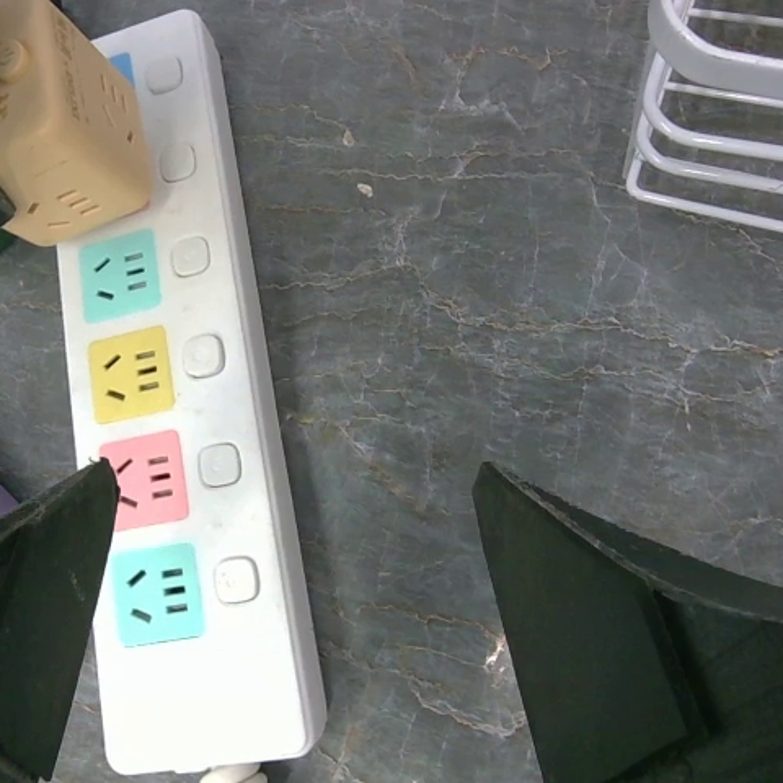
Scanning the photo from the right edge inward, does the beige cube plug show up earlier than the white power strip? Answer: no
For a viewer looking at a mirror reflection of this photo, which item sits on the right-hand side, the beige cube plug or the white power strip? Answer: the beige cube plug
